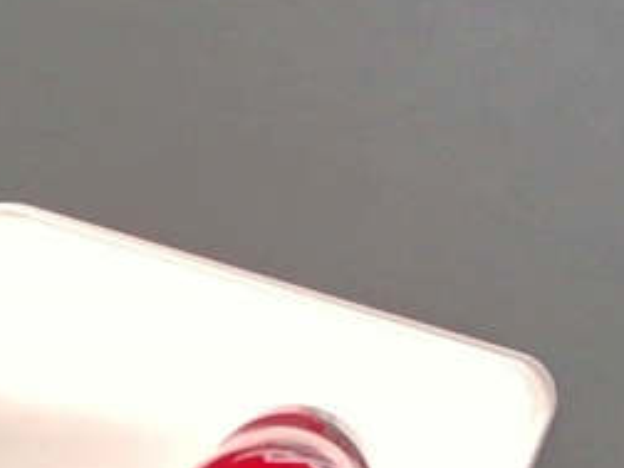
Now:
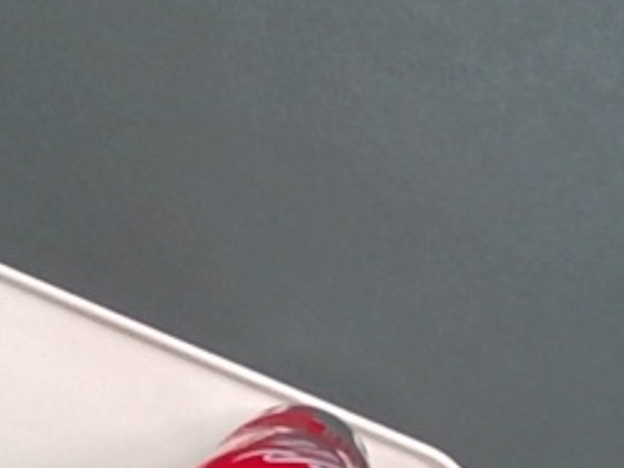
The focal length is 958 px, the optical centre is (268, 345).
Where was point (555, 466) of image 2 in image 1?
[586, 365]
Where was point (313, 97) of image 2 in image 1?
[442, 171]
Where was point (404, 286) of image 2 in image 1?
[499, 274]
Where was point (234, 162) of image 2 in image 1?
[399, 213]
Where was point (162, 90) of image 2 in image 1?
[355, 176]
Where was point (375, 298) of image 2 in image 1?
[482, 283]
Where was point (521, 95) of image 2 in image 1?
[560, 158]
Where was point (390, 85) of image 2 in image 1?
[486, 160]
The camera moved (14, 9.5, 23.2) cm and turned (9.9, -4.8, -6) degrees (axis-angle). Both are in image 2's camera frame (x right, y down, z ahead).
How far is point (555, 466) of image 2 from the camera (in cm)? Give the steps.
Same point in image 1: (586, 365)
Lens distortion: small
Corrected for the turn = (586, 365) rotated by (-9.9, 4.8, 6) degrees = (673, 576)
Parallax in x = 673 - 555 = 118 px
Pixels from centre = 673 - 268 = 405 px
Depth = (focal length · move right - pixels from centre · move ahead) / parallax = (958 · 14 - 405 · 23.2) / 118 = (13412 - 9396) / 118 = 4016 / 118 = 34.0 cm
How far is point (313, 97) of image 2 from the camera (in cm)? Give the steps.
Same point in image 1: (442, 171)
Lens distortion: small
Corrected for the turn = (442, 171) rotated by (-9.9, 4.8, 6) degrees = (532, 360)
Parallax in y = 360 - 97 = 263 px
Pixels from centre = 360 - 345 = 15 px
Depth = (focal length · move down - pixels from centre · move ahead) / parallax = (958 · 9.5 - 15 · 23.2) / 263 = (9101 - 348) / 263 = 8753 / 263 = 33.3 cm
